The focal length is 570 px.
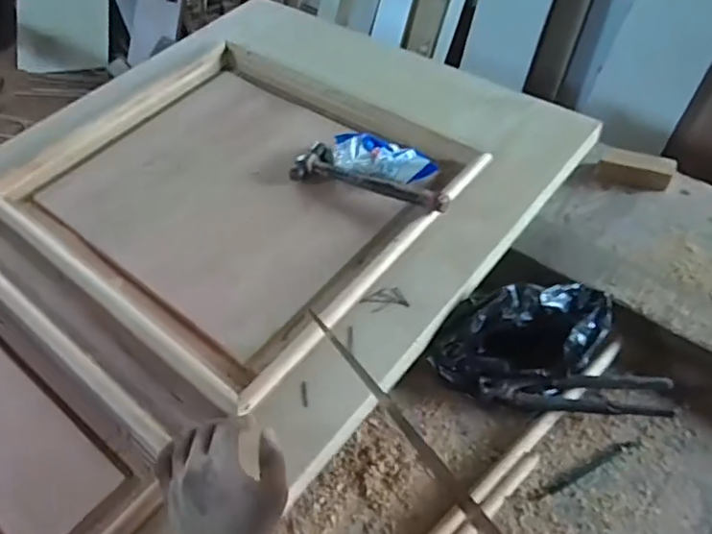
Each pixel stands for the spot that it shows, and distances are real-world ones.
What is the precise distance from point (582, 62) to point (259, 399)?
5.219 ft

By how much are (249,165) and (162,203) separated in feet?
0.472

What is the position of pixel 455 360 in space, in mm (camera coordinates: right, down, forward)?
(122, 115, 704)

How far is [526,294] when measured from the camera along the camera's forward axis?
0.693 m

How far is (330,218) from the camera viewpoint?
31.88 inches

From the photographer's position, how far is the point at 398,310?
2.259ft

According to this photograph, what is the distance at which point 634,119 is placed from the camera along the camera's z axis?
1.709 m

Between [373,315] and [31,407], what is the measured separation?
0.404 m

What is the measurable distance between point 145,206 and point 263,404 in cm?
41.3

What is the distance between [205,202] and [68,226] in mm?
202

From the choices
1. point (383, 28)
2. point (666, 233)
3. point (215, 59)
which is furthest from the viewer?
point (383, 28)

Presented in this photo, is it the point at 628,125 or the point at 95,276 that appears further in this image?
the point at 628,125

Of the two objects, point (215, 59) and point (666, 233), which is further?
point (215, 59)

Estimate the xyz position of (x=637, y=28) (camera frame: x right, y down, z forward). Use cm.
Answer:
(81.0, -68.6, 164.4)

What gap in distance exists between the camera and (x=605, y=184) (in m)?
0.950

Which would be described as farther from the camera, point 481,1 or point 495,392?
point 481,1

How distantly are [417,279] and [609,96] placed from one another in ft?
4.386

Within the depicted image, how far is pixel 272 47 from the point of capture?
118.4 cm

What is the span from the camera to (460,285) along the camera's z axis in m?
0.708

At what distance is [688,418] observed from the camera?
0.671 m

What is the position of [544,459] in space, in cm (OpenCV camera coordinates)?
(21.7, 22.2, 65.9)

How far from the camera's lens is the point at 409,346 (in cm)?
65.5

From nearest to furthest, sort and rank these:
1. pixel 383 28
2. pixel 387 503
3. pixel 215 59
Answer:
pixel 387 503, pixel 215 59, pixel 383 28
